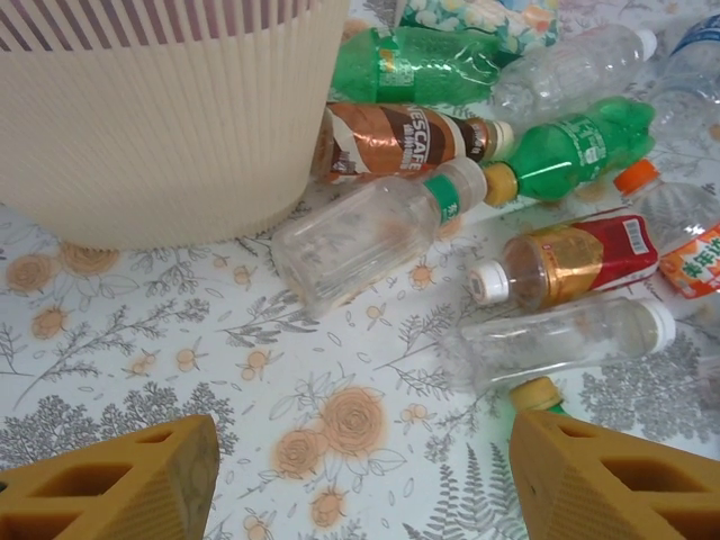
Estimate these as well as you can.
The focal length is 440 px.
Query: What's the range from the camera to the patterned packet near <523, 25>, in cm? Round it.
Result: approximately 38 cm
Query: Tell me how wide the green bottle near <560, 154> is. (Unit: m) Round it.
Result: approximately 0.05 m
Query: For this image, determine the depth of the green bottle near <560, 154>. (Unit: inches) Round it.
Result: approximately 13 in
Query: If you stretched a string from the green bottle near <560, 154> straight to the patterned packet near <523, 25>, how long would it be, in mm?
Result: approximately 136 mm
